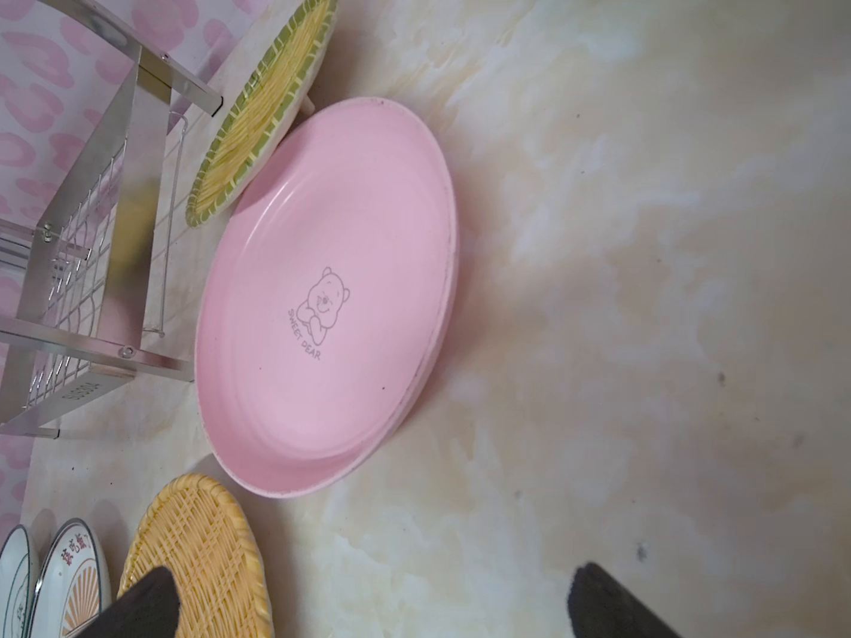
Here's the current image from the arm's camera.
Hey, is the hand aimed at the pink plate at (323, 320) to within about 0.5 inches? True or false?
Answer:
false
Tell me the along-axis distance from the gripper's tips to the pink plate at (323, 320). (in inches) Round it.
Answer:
6
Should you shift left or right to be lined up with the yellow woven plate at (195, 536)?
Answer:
left
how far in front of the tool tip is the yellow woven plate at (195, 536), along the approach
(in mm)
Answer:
122
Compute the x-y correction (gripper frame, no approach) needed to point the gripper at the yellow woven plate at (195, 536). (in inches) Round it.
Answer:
4 to the left; 5 down
